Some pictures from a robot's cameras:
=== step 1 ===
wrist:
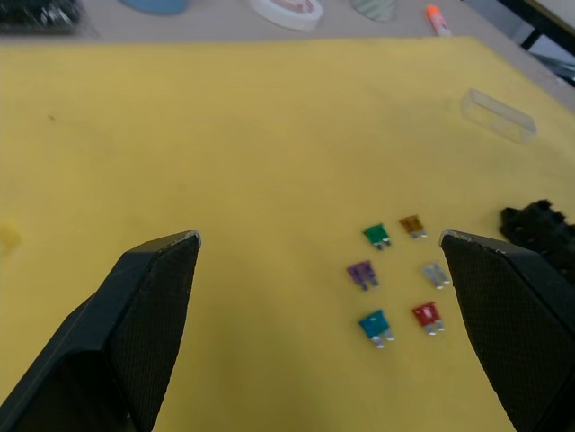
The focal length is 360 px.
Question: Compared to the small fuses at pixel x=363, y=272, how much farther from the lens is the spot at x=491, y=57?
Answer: approximately 0.338 m

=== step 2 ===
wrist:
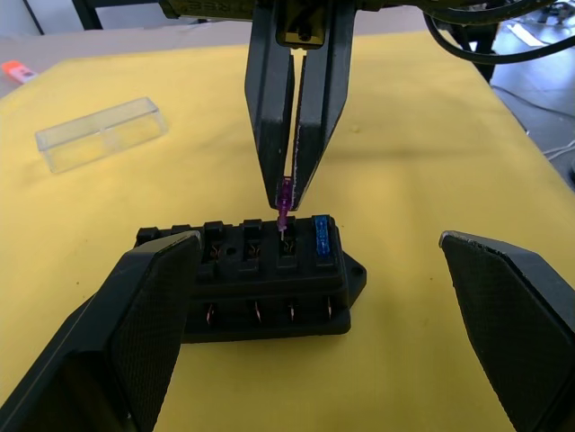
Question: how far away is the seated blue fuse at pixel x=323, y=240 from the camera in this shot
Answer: approximately 0.143 m

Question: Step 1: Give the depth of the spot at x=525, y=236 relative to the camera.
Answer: approximately 0.300 m

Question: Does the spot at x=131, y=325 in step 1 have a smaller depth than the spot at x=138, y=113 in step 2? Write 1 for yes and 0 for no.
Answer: 1

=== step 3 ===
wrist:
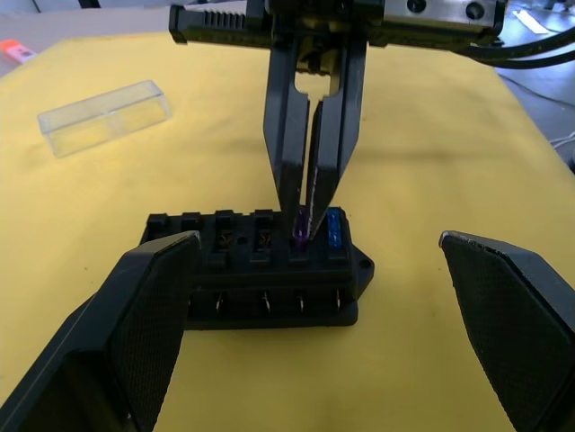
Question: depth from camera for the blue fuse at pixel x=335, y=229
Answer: approximately 0.143 m

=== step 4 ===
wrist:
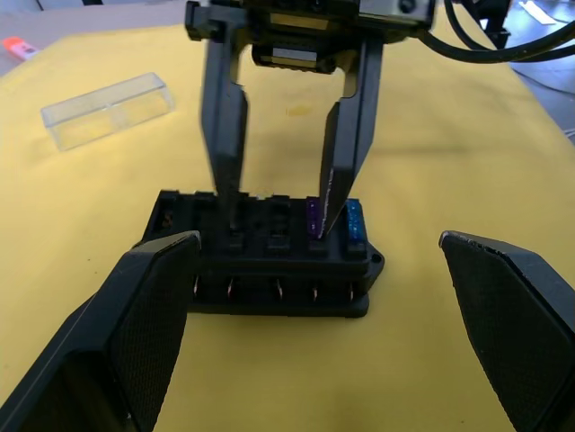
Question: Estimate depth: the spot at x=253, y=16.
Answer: approximately 0.133 m

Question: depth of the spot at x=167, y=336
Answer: approximately 0.077 m

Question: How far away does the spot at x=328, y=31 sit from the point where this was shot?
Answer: approximately 0.135 m

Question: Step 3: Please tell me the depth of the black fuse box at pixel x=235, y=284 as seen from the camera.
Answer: approximately 0.135 m

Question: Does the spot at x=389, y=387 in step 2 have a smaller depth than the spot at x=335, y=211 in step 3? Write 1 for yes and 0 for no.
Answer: 1

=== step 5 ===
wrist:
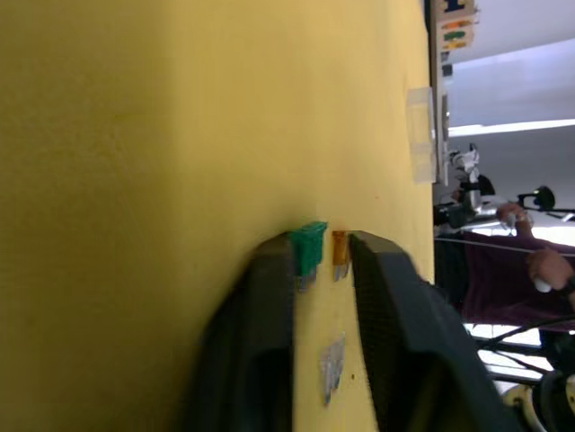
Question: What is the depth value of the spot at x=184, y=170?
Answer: approximately 0.067 m

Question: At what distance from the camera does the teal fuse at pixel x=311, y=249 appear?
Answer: approximately 0.097 m

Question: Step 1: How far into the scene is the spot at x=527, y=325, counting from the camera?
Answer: approximately 0.066 m

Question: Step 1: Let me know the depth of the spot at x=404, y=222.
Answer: approximately 0.277 m

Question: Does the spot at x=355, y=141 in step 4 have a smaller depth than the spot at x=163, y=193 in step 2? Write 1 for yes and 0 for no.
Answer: 1

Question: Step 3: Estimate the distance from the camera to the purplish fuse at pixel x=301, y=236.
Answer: approximately 0.139 m

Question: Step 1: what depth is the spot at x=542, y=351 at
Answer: approximately 0.062 m

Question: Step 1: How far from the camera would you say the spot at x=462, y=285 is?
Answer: approximately 0.092 m

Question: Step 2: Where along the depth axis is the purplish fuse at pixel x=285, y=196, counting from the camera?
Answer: approximately 0.130 m

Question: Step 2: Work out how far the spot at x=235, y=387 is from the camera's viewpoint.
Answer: approximately 0.135 m

